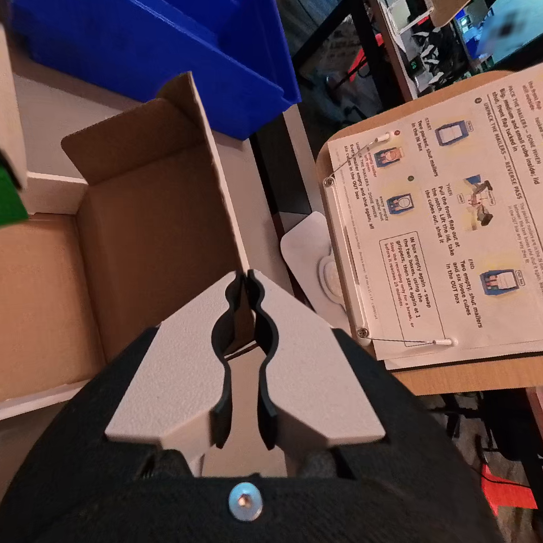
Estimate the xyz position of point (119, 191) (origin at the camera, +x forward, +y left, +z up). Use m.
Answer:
(0.214, 0.115, 0.058)

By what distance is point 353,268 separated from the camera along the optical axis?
0.37m

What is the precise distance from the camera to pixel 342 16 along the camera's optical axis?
2113mm

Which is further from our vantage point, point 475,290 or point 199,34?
point 199,34

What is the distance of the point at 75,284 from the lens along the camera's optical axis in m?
0.23

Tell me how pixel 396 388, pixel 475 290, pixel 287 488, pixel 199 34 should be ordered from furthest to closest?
pixel 199 34 > pixel 475 290 > pixel 396 388 > pixel 287 488

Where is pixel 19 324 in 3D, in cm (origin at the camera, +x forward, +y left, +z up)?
(19.8, 19.0, -4.1)

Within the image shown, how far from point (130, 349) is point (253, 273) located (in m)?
0.06

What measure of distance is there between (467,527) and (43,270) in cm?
28.2

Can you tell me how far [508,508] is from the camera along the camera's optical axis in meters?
2.87

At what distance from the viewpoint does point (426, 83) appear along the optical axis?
5.912 ft

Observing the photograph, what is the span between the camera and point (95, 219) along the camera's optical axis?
8.70 inches

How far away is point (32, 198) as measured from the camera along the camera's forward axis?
0.702 ft

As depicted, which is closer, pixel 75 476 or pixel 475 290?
pixel 75 476

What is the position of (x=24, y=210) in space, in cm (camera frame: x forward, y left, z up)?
(14.0, 12.6, 3.0)

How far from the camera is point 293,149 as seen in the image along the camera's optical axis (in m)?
0.57

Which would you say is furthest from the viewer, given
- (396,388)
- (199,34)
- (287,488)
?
(199,34)

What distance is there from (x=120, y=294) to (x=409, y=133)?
373mm

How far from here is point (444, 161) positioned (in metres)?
0.37

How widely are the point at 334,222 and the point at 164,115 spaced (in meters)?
0.24

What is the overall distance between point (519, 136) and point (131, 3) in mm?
394

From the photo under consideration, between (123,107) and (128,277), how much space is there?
0.23 m

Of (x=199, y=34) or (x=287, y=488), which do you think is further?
(x=199, y=34)
